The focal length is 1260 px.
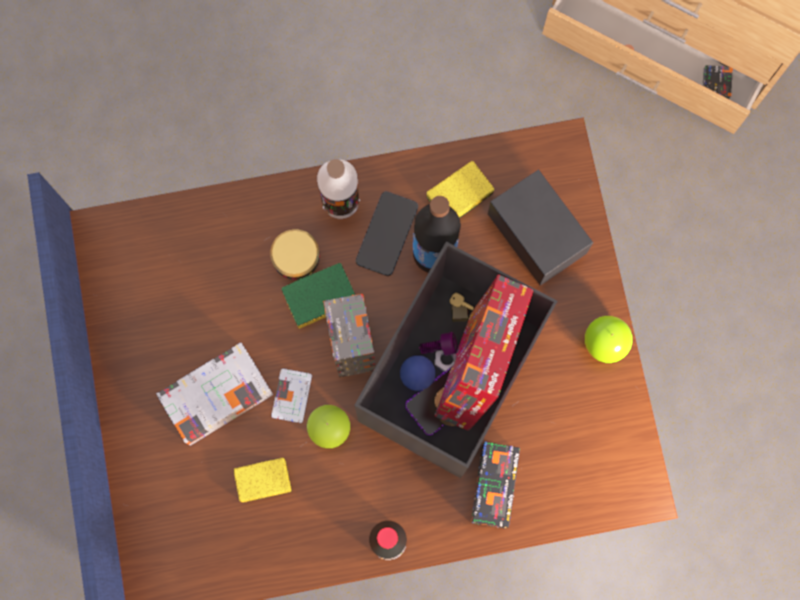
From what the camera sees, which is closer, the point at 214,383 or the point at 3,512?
the point at 214,383

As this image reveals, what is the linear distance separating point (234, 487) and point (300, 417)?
0.534 ft

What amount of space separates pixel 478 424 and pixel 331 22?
1.509 metres

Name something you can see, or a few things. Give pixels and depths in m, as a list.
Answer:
- box (539, 227): 2.163 m
- bolt (441, 345): 2.141 m

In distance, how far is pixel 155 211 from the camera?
7.384 feet

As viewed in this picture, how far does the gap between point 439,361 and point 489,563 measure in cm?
100.3

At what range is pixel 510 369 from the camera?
2.189 m

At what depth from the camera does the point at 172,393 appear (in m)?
2.121

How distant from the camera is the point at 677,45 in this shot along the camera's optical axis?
10.753 ft

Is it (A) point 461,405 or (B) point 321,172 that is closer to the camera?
(A) point 461,405

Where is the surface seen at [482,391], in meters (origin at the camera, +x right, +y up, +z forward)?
(0.124, -0.138, 1.902)

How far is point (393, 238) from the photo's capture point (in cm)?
223.3

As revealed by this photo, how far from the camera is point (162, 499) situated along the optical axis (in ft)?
7.033

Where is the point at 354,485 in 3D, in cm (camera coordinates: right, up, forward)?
(-7.8, -31.6, 215.0)

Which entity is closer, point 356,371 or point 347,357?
point 347,357

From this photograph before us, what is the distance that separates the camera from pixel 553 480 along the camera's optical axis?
7.061 feet

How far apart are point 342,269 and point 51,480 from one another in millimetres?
1233

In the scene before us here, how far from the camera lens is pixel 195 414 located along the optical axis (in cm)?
211.4
